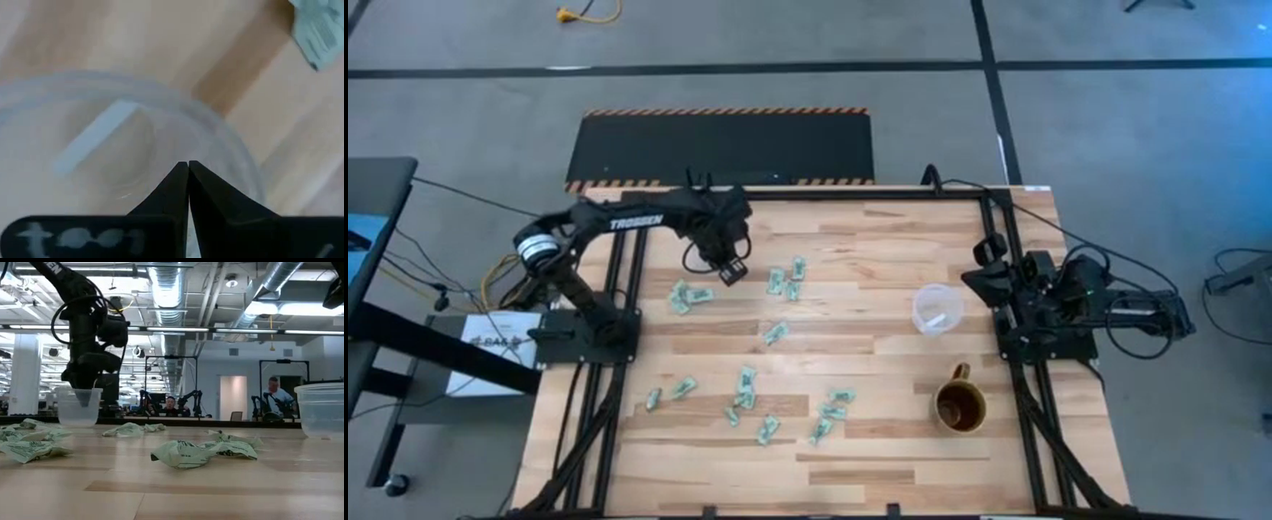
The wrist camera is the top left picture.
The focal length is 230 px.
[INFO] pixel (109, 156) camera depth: 15.3 cm
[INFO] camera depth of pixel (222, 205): 6.4 cm
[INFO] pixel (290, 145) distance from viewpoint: 16.3 cm
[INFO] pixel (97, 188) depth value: 15.8 cm
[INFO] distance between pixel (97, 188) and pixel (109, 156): 2.5 cm
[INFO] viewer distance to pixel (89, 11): 12.9 cm
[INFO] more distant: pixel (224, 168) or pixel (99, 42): pixel (224, 168)
